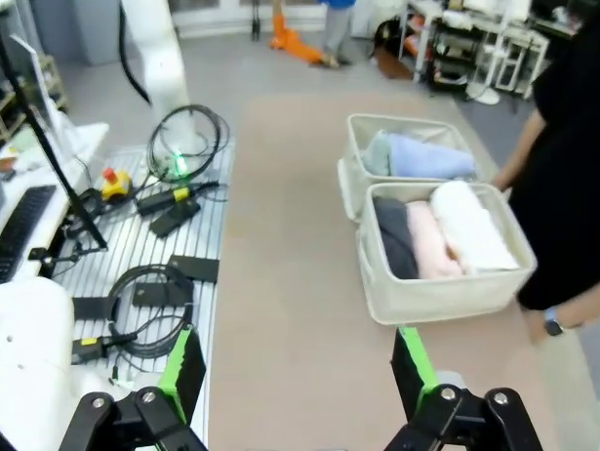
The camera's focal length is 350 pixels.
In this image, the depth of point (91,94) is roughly 299.0 centimetres.
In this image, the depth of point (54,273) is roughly 80.7 centimetres.
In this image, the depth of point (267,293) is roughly 64.3 centimetres.
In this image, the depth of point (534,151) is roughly 68.5 centimetres.
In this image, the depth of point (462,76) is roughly 284.9 centimetres.
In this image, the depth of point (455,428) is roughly 7.9 centimetres.
